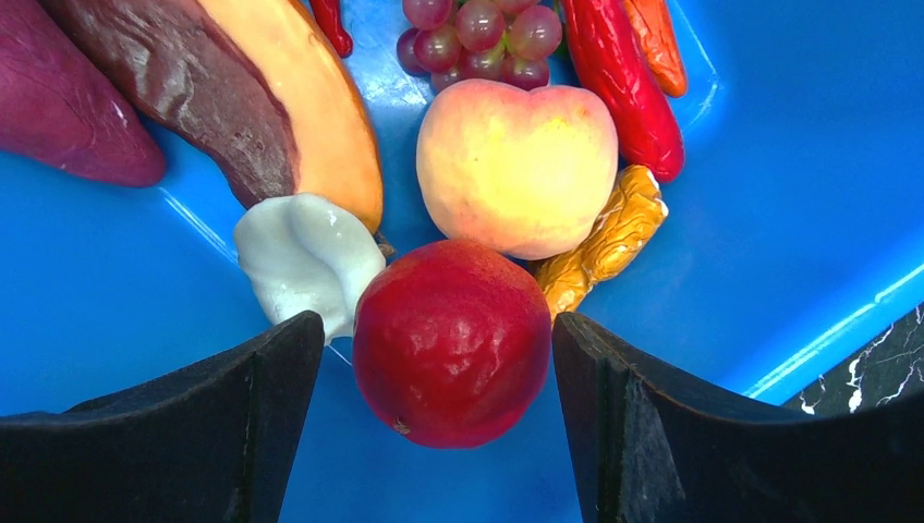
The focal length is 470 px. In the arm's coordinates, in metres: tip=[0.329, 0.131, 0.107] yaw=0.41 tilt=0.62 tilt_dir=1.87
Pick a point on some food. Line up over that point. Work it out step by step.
Food: pixel (453, 332)
Spot straight below the gripper: (436, 320)
Gap right in the picture ≈ 0.004 m
Gap up in the picture ≈ 0.002 m
Picture right, in the arm's axes = (cos(yaw), sin(yaw)) = (cos(0.41), sin(0.41)) = (0.917, 0.399)
Picture up, in the arm's axes = (-sin(yaw), cos(yaw)) = (-0.399, 0.917)
Move = gap right * picture right + gap up * picture up = 0.004 * (0.917, 0.399) + 0.002 * (-0.399, 0.917) = (0.003, 0.003) m
Target = tip + move = (0.329, 0.131) + (0.003, 0.003) = (0.332, 0.134) m
Length of the move = sqrt(0.003^2 + 0.003^2) = 0.004 m
Lined up to begin with (within 0.02 m)? 0.004 < 0.02, so yes
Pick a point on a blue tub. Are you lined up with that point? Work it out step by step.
Blue tub: pixel (775, 272)
Spot straight below the gripper: (436, 320)
Gap right in the picture ≈ 0.110 m
Gap up in the picture ≈ 0.013 m
Picture right, in the arm's axes = (cos(yaw), sin(yaw)) = (cos(0.41), sin(0.41)) = (0.917, 0.399)
Picture up, in the arm's axes = (-sin(yaw), cos(yaw)) = (-0.399, 0.917)
Move = gap right * picture right + gap up * picture up = 0.110 * (0.917, 0.399) + 0.013 * (-0.399, 0.917) = (0.096, 0.056) m
Target = tip + move = (0.329, 0.131) + (0.096, 0.056) = (0.425, 0.187) m
Length of the move = sqrt(0.096^2 + 0.056^2) = 0.111 m
Lined up (within 0.02 m)? 0.111 >= 0.02, so no
